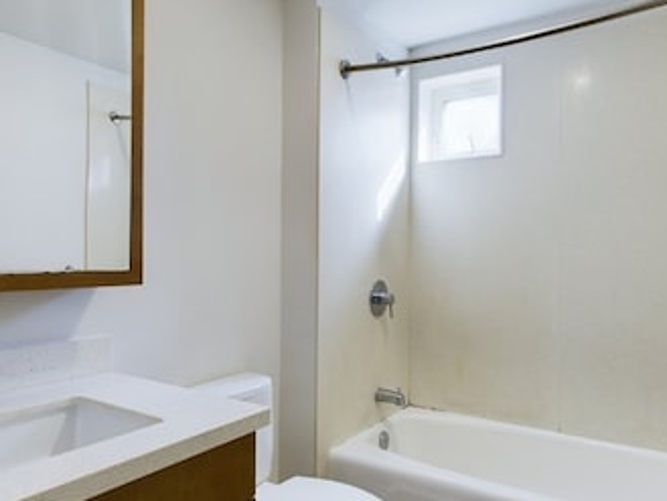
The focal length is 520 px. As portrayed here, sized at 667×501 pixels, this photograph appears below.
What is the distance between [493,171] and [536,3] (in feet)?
2.35

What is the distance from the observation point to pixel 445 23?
8.07 feet

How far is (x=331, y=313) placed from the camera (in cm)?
213

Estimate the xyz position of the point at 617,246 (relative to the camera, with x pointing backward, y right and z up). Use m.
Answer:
(-2.25, 1.20, 0.01)

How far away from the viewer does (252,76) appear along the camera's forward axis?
2015mm

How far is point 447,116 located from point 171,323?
1800mm

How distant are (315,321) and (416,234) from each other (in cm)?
92

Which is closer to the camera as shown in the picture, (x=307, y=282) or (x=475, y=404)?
(x=307, y=282)

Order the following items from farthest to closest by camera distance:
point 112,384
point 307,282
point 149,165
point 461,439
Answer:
point 461,439
point 307,282
point 149,165
point 112,384

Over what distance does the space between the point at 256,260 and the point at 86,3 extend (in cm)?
99

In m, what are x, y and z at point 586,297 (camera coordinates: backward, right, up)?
(-2.30, 1.10, -0.21)

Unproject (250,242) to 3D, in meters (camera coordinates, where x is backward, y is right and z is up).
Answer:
(-1.99, -0.32, 0.02)

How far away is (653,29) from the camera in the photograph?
86.6 inches

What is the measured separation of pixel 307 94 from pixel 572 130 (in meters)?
1.18

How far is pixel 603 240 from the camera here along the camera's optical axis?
227cm

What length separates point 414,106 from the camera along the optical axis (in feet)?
9.01

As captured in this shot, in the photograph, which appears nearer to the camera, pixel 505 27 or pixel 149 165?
pixel 149 165

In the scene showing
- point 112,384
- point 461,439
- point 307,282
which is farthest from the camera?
point 461,439

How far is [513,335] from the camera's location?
8.07ft

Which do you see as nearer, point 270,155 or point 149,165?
point 149,165

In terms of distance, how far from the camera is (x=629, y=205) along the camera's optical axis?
2.23 meters

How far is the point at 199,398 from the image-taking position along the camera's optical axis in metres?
1.19

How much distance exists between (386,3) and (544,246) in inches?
49.9
